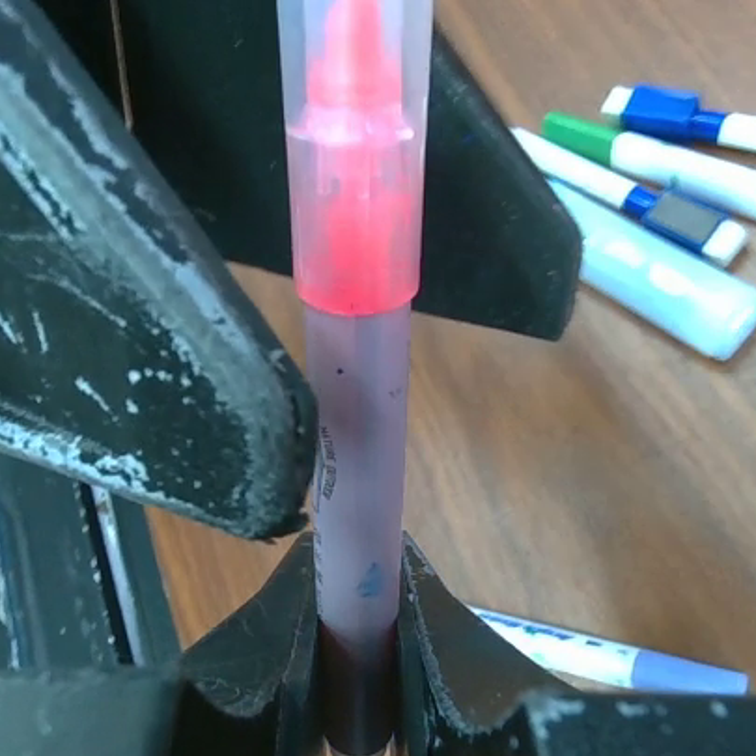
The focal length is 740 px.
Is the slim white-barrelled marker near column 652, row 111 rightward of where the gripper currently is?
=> yes
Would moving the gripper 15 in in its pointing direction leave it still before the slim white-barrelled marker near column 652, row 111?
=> no
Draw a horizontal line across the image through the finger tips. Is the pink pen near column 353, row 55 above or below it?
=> above
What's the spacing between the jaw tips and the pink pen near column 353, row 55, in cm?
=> 10.5 cm
